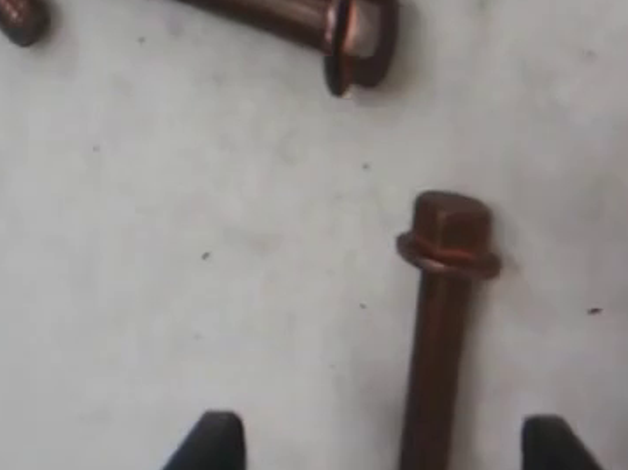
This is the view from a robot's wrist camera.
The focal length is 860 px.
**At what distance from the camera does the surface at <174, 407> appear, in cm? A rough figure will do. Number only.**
17

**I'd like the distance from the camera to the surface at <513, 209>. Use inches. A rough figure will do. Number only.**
6

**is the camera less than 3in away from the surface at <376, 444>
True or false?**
false

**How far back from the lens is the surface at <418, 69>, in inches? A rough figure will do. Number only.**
6

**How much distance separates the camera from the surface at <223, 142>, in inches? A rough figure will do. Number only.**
6

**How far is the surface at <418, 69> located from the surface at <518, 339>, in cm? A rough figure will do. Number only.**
5

